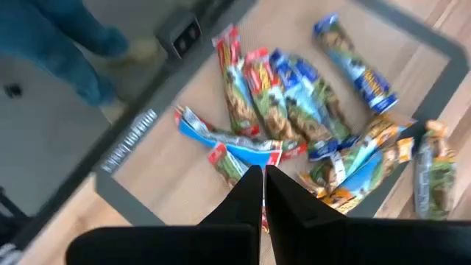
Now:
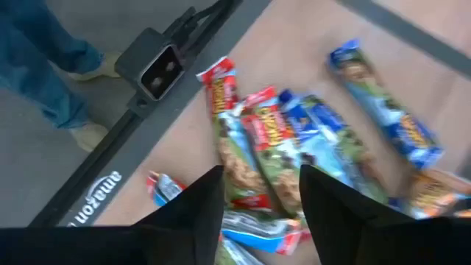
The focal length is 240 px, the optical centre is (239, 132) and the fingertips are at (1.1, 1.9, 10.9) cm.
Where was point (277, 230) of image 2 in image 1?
[265, 147]
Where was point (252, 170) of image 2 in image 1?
[249, 108]
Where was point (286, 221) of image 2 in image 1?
[271, 141]
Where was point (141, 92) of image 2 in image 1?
[172, 53]
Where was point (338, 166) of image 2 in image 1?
[313, 107]
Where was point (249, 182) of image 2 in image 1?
[246, 115]
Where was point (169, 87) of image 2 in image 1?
[191, 49]
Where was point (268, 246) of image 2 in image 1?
[258, 160]
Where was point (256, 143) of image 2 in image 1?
[253, 89]
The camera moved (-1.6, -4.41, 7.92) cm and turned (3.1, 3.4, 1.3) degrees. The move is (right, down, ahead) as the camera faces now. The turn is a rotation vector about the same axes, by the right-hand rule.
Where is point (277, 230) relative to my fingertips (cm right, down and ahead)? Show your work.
In image 1: (265, 147)
Lens distortion: small
With the camera's turn undone = (265, 147) rotated by (-3.1, -3.4, -1.3) degrees = (251, 160)
Disparity in y = 160 − 230 = -70 px
Pixels from centre = 160 − 132 = 28 px
Depth = (focal length × move down − pixels from centre × move ahead) / disparity = (240 × (-4.41) − 28 × 7.92) / (-70) = (-1058.4 − 221.76) / (-70) = -1280.16 / (-70) = 18.3 cm
Right of the camera = (x − centre x) × depth / focal length = (277 − 239) × 18.3 / 240 = 2.9 cm
Down from the camera = (y − centre y) × depth / focal length = (230 − 132) × 18.3 / 240 = 7.5 cm
Offset = (right, down, depth) − fingertips = (2.9, 7.5, 18.3) − (1.1, 1.9, 10.9) = (1.8, 5.6, 7.4) cm
Would closing now pinch that exact spot? no
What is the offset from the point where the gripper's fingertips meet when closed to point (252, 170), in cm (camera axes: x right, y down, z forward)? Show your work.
In image 1: (249, 108)
Lens distortion: small
With the camera's turn undone = (249, 108) rotated by (-3.1, -3.4, -1.3) degrees = (234, 121)
Disparity in y = 121 − 170 = -49 px
Pixels from centre = 121 − 132 = -11 px
Depth = (focal length × move down − pixels from centre × move ahead) / disparity = (240 × (-4.41) − (-11) × 7.92) / (-49) = (-1058.4 − (-87.12)) / (-49) = -971.28 / (-49) = 19.8 cm
Right of the camera = (x − centre x) × depth / focal length = (252 − 239) × 19.8 / 240 = 1.1 cm
Down from the camera = (y − centre y) × depth / focal length = (170 − 132) × 19.8 / 240 = 3.1 cm
Offset = (right, down, depth) − fingertips = (1.1, 3.1, 19.8) − (1.1, 1.9, 10.9) = (0.0, 1.2, 8.9) cm
Would closing now pinch that exact spot? no
